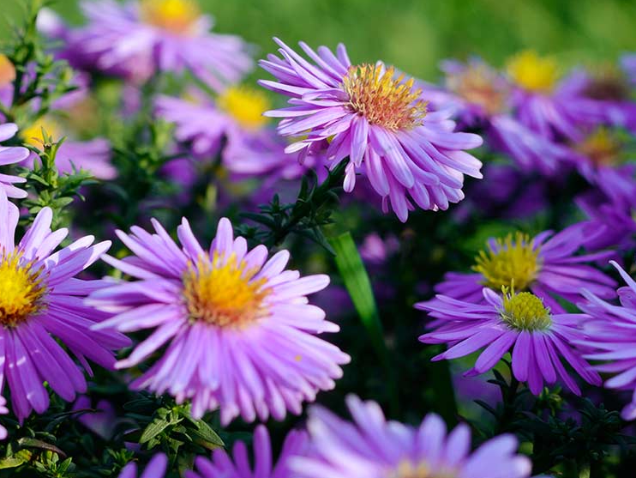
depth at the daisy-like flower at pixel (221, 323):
173 mm.
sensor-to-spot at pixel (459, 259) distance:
240 mm.
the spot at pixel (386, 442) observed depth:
156 mm.
